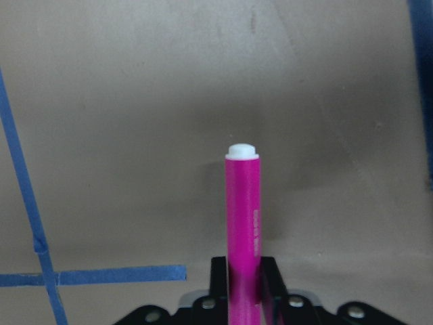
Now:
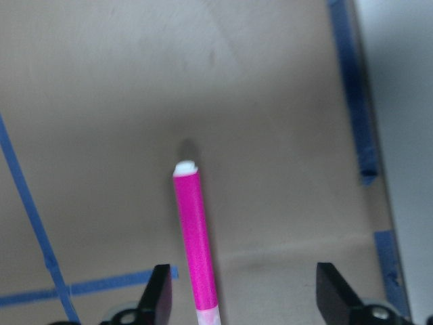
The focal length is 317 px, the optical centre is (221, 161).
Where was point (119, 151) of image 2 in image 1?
[135, 124]
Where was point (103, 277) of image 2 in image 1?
[97, 272]
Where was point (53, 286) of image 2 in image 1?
[40, 272]
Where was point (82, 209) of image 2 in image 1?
[84, 188]
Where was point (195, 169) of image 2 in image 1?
moved
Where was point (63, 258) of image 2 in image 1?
[55, 243]
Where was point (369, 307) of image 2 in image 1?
on the gripper
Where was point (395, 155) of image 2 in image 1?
out of view
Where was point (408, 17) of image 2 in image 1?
out of view
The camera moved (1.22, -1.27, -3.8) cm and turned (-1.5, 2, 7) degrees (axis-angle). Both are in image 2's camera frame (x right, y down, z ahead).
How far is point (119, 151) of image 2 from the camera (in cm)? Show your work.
Match in image 1: (135, 124)
Lens distortion: small
With the camera's turn undone = (135, 124) rotated by (1.5, -2, -7) degrees = (118, 127)
Disparity in y = 127 - 151 = -24 px
Pixels from centre = 127 - 161 = -34 px
Depth = (focal length * move down - pixels from centre * move ahead) / disparity = (317 * (-1.27) - (-34) * (-3.8)) / (-24) = (-402.59 - 129.2) / (-24) = -531.79 / (-24) = 22.2 cm
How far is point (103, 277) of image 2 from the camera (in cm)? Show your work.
Match in image 1: (97, 272)
Lens distortion: small
With the camera's turn undone = (97, 272) rotated by (1.5, -2, -7) degrees = (99, 279)
Disparity in x = 99 - 103 = -4 px, too small to triangulate
Depth ~ 24.9 cm
